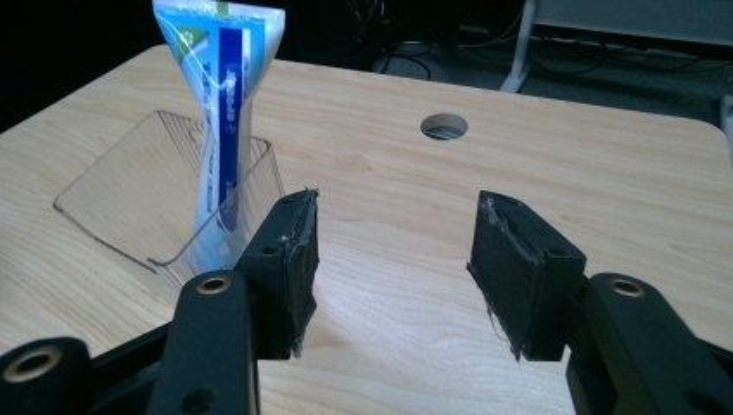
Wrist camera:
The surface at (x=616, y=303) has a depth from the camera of six centimetres.
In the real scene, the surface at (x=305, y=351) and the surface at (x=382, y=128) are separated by twenty-five centimetres, point to point.
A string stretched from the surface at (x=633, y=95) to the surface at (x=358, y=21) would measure one hundred sixteen centimetres.
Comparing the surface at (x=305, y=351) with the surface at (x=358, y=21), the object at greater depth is the surface at (x=358, y=21).
